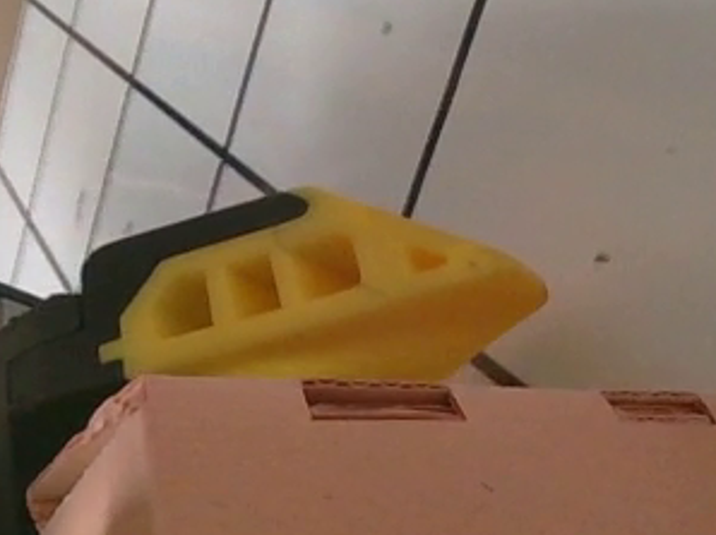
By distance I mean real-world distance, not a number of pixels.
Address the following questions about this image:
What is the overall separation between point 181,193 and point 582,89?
0.598ft

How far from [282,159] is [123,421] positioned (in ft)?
0.60

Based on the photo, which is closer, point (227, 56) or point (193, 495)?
point (193, 495)

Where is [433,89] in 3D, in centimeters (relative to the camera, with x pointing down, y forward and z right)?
(-4.1, 22.1, 1.7)

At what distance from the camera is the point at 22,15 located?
1.777 feet

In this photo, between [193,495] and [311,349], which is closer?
[193,495]

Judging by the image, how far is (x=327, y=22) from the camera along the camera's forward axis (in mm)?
262

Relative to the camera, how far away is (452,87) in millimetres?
216

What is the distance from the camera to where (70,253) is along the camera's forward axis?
0.43m

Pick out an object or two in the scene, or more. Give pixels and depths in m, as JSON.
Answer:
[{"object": "box", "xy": [450, 533], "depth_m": 0.098}]

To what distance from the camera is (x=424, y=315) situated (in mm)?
143

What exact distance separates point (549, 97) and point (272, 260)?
7.3cm

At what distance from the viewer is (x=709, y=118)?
6.29 inches

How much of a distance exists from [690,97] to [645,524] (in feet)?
0.26

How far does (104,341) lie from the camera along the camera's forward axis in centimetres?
15.1

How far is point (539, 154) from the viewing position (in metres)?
0.19

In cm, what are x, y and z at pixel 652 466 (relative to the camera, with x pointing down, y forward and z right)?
(2.5, 12.0, 3.6)

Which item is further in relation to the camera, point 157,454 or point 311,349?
point 311,349
